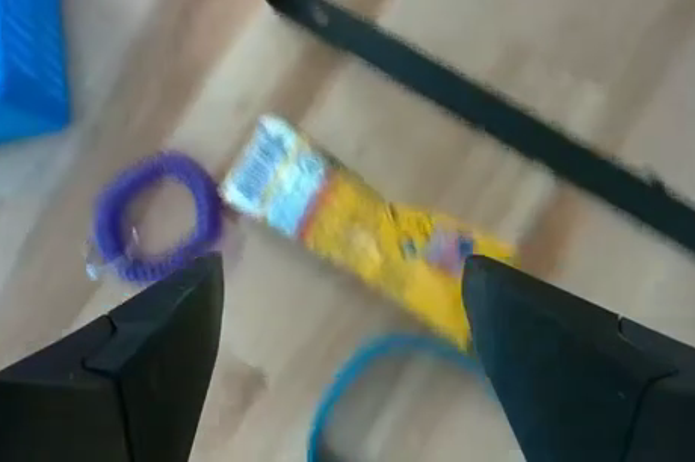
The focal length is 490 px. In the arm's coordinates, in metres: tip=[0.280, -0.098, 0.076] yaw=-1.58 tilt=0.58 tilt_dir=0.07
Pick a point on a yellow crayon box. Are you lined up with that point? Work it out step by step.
Yellow crayon box: at (404, 245)
Going straight down, the gripper lands at: (335, 290)
Offset right in the image ≈ 0.022 m
Offset up in the image ≈ 0.013 m
Image right, in the arm's axes = (cos(yaw), sin(yaw)) = (cos(-1.58), sin(-1.58)) = (-0.009, -1.000)
Image up, in the arm's axes = (-sin(yaw), cos(yaw)) = (1.000, -0.009)
Move = offset right × image right + offset up × image up = 0.022 × (-0.009, -1.000) + 0.013 × (1.000, -0.009) = (0.013, -0.022) m
New position = tip + move = (0.280, -0.098) + (0.013, -0.022) = (0.293, -0.120) m
Distance to move = √(0.013² + (-0.022)²) = 0.026 m
Lined up (within 0.02 m)? 0.026 ≥ 0.02, so no
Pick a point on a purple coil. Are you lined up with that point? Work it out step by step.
Purple coil: at (168, 165)
Going straight down, the gripper lands at: (335, 290)
Offset right in the image ≈ -0.064 m
Offset up in the image ≈ 0.049 m
Image right, in the arm's axes = (cos(yaw), sin(yaw)) = (cos(-1.58), sin(-1.58)) = (-0.009, -1.000)
Image up, in the arm's axes = (-sin(yaw), cos(yaw)) = (1.000, -0.009)
Move = offset right × image right + offset up × image up = -0.064 × (-0.009, -1.000) + 0.049 × (1.000, -0.009) = (0.050, 0.064) m
New position = tip + move = (0.280, -0.098) + (0.050, 0.064) = (0.330, -0.034) m
Distance to move = √(0.050² + 0.064²) = 0.081 m
Lined up (within 0.02 m)? 0.081 ≥ 0.02, so no
